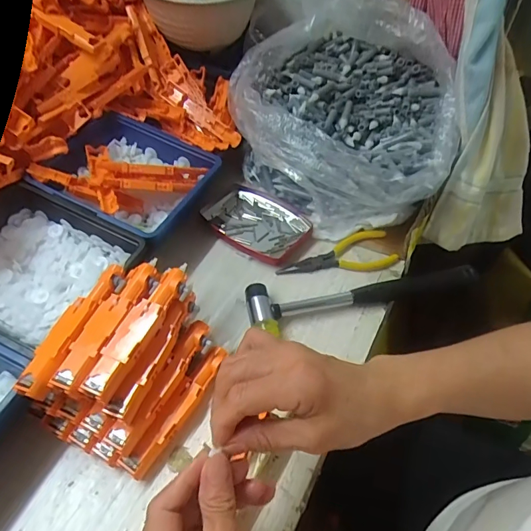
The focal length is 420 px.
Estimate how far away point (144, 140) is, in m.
0.453
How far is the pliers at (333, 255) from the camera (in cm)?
45.9
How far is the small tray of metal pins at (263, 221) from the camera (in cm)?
49.2
